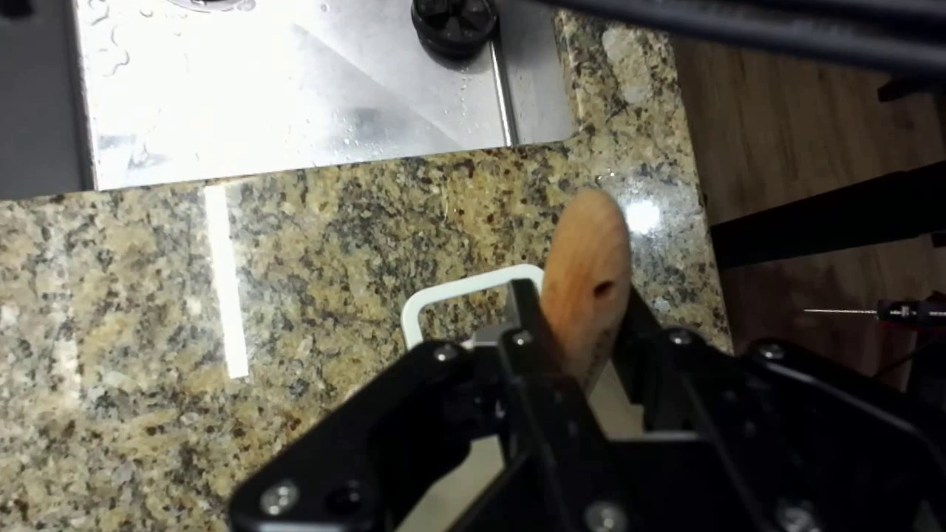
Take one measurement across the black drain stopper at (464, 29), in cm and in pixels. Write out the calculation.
Physical span ≈ 7.9 cm
Edges: (416, 29), (495, 29)
Apparent span = 495 − 416 = 79 px
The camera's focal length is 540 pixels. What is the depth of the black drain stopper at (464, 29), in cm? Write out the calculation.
Depth = focal length × physical span ÷ apparent span = 540 × 7.9 ÷ 79 = 54.0 cm
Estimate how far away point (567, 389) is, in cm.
10.0
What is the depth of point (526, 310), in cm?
14.8
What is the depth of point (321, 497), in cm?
8.1
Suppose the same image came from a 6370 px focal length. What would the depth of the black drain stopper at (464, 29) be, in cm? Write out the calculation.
Depth = focal length × physical span ÷ apparent span = 6370 × 7.9 ÷ 79 = 637.0 cm
